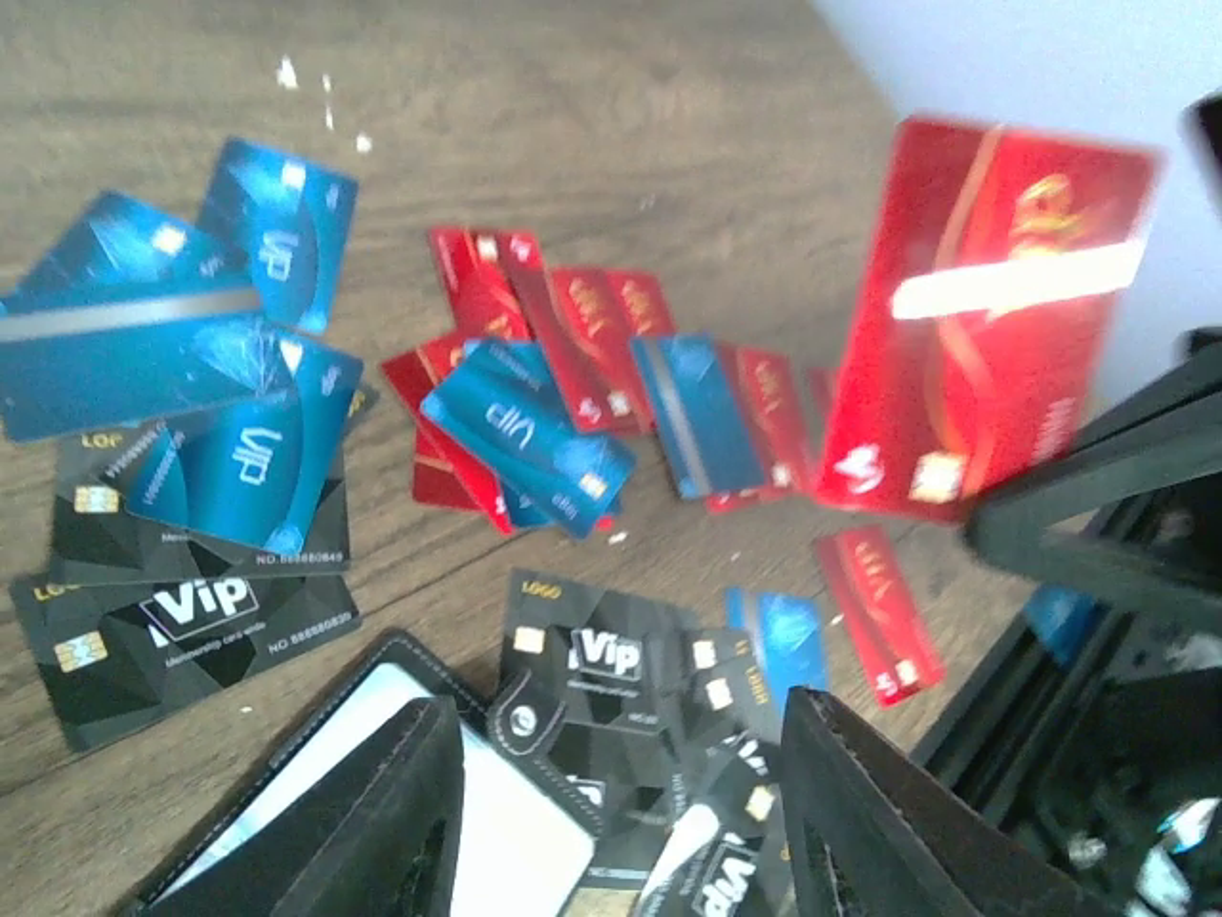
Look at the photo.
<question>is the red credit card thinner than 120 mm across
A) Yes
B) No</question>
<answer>A</answer>
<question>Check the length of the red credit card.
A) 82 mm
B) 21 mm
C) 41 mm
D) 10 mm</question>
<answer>A</answer>
